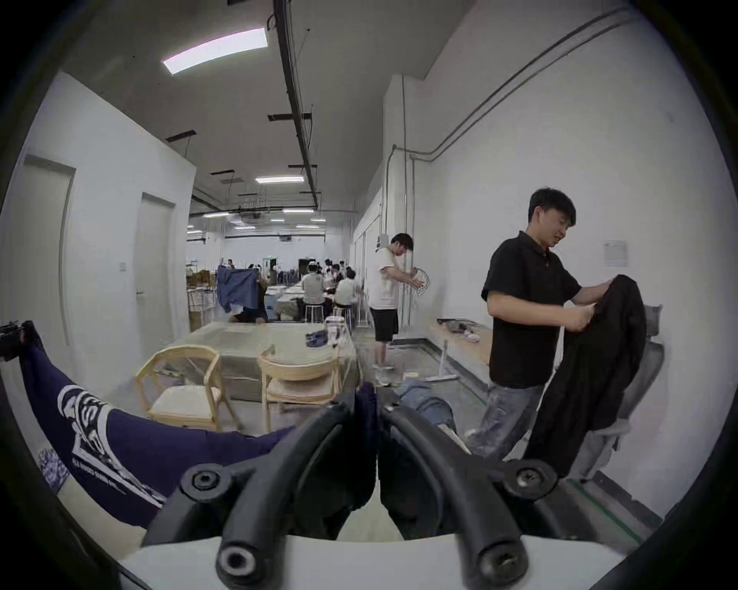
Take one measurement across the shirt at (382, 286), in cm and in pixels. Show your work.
Actual size: about 70.9 cm
Edge pixels: (382, 248), (382, 309)
Size in the image = 309 - 248 = 61 px
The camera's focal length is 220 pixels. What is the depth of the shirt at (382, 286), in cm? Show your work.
Distance from the camera = focal length * actual size / size in the image = 220 * 70.9 / 61 = 255.7 cm
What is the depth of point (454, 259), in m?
2.616
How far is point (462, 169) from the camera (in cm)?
225.6
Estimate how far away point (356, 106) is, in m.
3.829
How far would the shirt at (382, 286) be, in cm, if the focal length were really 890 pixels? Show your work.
Distance from the camera = focal length * actual size / size in the image = 890 * 70.9 / 61 = 1034.4 cm
